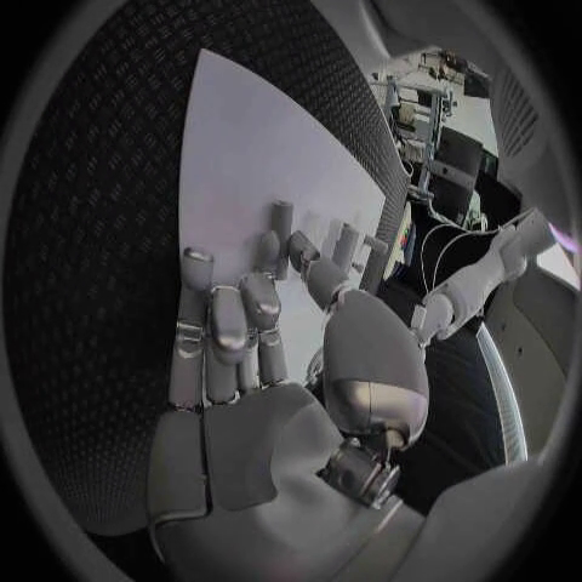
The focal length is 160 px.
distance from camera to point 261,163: 9.5 centimeters
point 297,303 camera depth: 19.3 centimeters
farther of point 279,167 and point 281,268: point 281,268
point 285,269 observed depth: 14.3 centimeters
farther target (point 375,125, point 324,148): point 375,125
